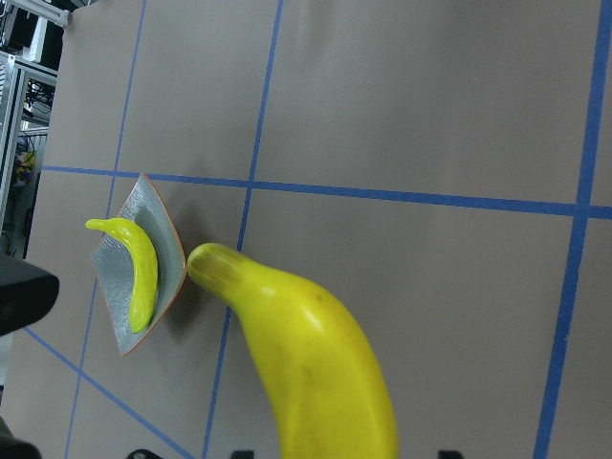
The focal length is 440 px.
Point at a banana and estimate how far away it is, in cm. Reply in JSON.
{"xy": [313, 356], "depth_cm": 18.5}
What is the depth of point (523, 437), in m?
0.362
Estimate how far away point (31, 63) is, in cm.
159.6
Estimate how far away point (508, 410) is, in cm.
37.1
